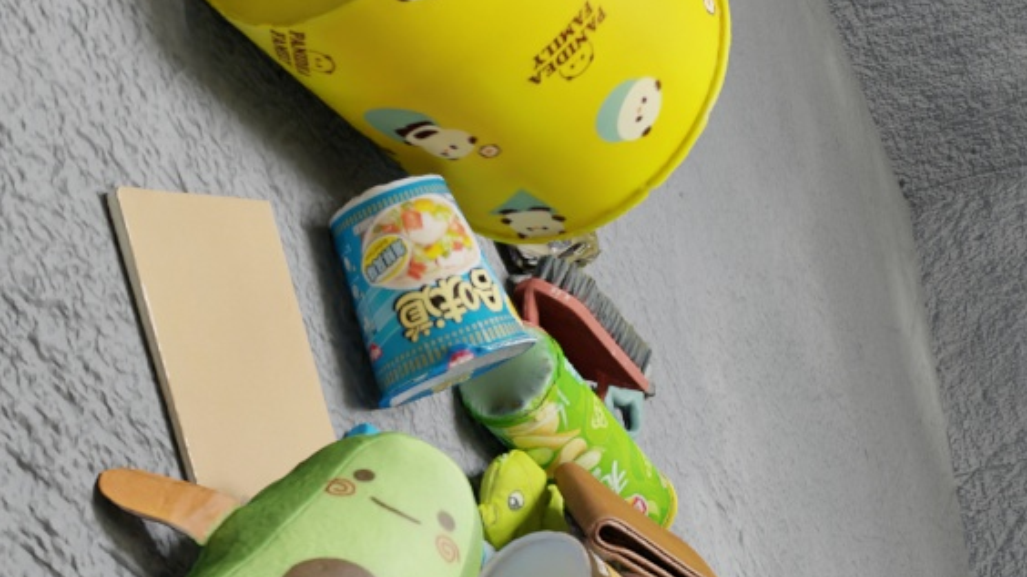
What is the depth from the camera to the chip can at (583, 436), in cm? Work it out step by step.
Edges: (521, 353), (672, 528)
Actual size across the line of sight ≈ 15.7 cm
Size in pixels = √((672 − 521)² + (528 − 353)²) = 231 px
Focal length ≈ 1670 px
Distance from the camera = focal length × actual size / size in pixels = 1670 × 15.7 / 231 = 113.5 cm
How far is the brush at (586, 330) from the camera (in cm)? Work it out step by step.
Edges: (500, 246), (650, 394)
Actual size across the line of sight ≈ 15.4 cm
Size in pixels = √((650 − 500)² + (394 − 246)²) = 211 px
Distance from the camera = focal length × actual size / size in pixels = 1670 × 15.4 / 211 = 121.9 cm
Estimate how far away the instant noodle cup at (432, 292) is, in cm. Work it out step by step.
Edges: (372, 187), (462, 380)
Actual size across the line of sight ≈ 12.1 cm
Size in pixels = √((462 − 372)² + (380 − 187)²) = 213 px
Distance from the camera = focal length × actual size / size in pixels = 1670 × 12.1 / 213 = 94.9 cm
